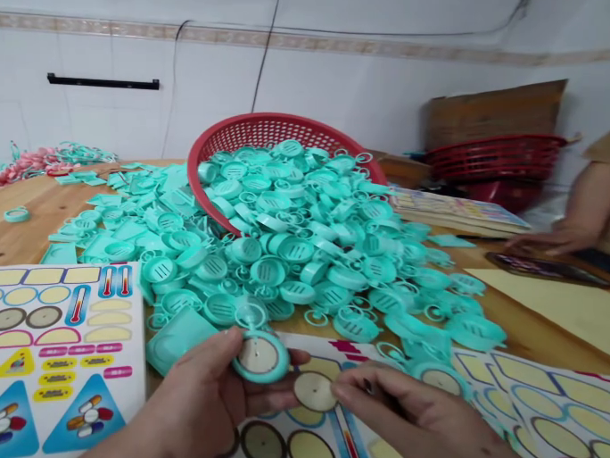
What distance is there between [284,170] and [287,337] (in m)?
0.345

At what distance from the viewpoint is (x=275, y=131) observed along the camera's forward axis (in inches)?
25.04

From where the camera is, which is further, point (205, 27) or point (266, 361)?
point (205, 27)

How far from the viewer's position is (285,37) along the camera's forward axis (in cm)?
133.8

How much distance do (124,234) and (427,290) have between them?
508mm

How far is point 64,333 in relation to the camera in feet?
0.764

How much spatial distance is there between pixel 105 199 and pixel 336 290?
21.25 inches

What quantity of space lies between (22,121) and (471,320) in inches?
71.52

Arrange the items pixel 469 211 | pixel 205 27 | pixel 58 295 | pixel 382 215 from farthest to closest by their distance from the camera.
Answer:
pixel 205 27, pixel 469 211, pixel 382 215, pixel 58 295

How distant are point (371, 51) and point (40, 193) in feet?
5.851

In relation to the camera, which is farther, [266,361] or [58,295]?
[58,295]

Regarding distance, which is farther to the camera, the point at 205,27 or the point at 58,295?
the point at 205,27

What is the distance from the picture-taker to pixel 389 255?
0.533 metres

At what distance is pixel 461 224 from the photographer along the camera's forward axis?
3.022 feet

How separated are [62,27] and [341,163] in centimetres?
143.7

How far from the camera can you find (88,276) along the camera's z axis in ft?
1.026

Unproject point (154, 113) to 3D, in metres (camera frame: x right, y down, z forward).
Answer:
(-0.726, -0.802, 1.251)

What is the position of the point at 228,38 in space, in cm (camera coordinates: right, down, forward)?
(-31.0, -117.3, 120.5)

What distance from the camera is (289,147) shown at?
0.592m

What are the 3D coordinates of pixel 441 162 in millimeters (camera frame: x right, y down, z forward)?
(663, -484, 1913)

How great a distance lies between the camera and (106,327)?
0.856 ft

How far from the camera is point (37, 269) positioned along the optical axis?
0.955 feet

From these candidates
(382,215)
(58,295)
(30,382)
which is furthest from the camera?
(382,215)
